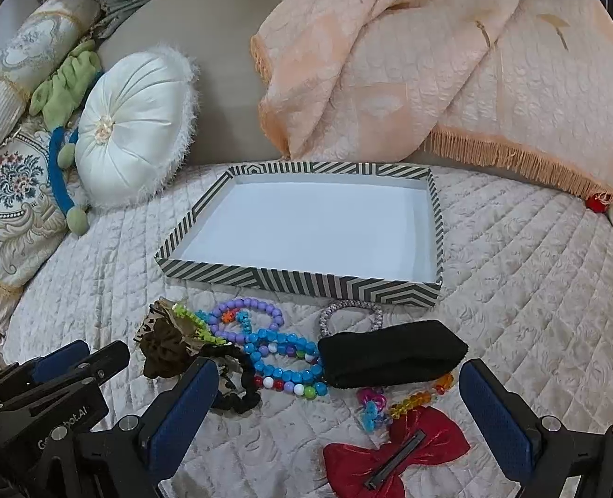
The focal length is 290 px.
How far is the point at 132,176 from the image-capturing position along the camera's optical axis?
0.497m

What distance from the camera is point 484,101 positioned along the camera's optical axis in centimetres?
35.3

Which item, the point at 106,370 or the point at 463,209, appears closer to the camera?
the point at 106,370

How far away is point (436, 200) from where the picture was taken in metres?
0.333

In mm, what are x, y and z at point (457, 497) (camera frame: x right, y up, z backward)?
(103, -173, -124)

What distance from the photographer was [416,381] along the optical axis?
7.56 inches

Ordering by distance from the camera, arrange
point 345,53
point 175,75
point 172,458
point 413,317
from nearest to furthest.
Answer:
1. point 172,458
2. point 413,317
3. point 345,53
4. point 175,75

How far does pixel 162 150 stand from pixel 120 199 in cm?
14.5

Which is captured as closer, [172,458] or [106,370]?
[172,458]

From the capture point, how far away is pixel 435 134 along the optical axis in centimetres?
42.2

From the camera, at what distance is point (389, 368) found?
0.184 metres

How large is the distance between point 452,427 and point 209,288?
285mm

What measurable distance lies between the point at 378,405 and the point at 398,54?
19.36 inches

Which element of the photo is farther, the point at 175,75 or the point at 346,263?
the point at 175,75

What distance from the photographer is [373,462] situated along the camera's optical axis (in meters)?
0.149

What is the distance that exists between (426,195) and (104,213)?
672 mm

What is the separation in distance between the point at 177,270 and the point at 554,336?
16.89 inches

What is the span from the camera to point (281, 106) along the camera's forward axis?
1.537 feet

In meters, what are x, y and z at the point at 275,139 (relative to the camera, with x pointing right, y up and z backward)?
(-0.062, 0.212, -0.527)

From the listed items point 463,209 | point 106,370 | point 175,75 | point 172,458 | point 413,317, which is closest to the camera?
point 172,458

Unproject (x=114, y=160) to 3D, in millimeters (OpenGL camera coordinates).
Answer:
(-402, 194, -488)

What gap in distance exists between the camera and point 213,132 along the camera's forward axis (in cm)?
60.8

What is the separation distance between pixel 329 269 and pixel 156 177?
0.418 metres
